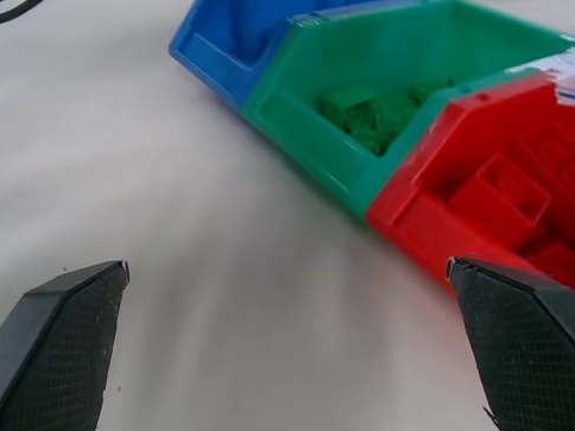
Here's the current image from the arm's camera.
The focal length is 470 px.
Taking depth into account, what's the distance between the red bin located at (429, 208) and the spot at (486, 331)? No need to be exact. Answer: 5 in.
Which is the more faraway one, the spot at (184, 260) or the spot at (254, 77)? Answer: The spot at (254, 77).
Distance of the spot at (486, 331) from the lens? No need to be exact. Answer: 3 in.
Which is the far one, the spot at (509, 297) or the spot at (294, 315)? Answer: The spot at (294, 315).
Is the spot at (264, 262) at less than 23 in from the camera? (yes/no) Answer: Yes.
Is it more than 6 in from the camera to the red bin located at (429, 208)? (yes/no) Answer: Yes.
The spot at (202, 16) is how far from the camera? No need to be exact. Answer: 14 in.
